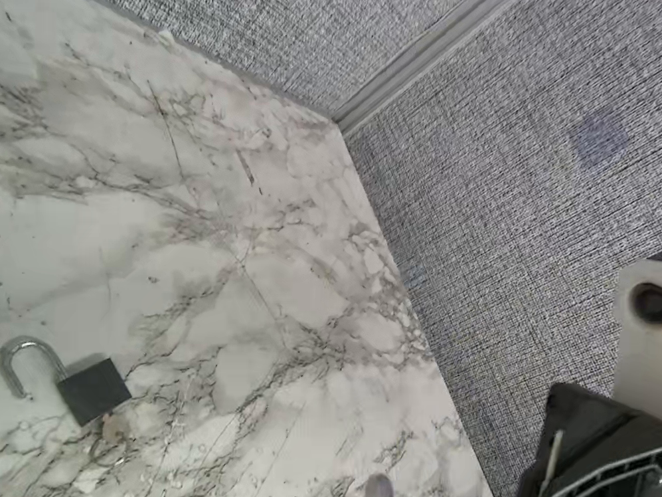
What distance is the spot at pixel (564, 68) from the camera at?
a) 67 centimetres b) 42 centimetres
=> a)
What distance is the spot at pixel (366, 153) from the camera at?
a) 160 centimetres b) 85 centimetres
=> b)
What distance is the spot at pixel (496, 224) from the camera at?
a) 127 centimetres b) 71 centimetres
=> b)
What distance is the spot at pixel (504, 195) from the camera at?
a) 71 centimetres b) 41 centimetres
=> a)
